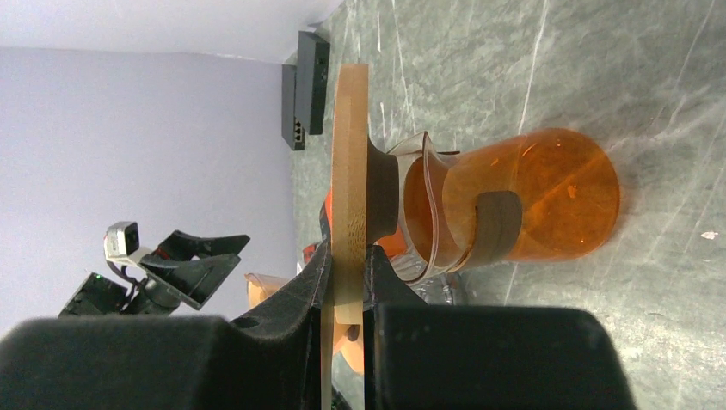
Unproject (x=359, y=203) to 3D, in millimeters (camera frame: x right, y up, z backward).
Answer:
(-1, 1, -124)

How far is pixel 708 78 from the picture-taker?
17.4 centimetres

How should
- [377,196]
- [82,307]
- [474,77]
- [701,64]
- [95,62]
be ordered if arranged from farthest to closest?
[95,62], [82,307], [474,77], [701,64], [377,196]

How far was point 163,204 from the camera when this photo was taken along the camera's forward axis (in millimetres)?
843

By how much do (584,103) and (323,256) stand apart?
203 mm

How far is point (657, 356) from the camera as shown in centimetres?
20.8

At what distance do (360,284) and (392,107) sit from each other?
35.3 cm

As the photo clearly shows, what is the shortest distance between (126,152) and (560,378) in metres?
0.94

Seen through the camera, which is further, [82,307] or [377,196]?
[82,307]

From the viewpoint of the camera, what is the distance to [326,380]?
3.93 inches

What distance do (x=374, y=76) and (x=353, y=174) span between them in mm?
385

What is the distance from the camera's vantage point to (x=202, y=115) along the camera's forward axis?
859mm

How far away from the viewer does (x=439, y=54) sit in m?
0.35

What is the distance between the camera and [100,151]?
2.572 ft

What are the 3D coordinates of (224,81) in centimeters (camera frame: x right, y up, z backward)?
(-32.2, 28.9, -87.3)

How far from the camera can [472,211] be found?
18.4 cm

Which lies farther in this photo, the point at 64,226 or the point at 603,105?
the point at 64,226

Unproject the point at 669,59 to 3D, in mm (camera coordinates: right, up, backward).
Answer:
(158, 75, -187)

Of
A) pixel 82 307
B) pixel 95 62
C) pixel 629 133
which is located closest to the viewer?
pixel 629 133

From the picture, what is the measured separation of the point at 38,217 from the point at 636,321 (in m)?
0.97

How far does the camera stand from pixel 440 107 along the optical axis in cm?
36.2

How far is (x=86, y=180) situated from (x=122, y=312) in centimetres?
40.5

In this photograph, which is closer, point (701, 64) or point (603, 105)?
point (701, 64)
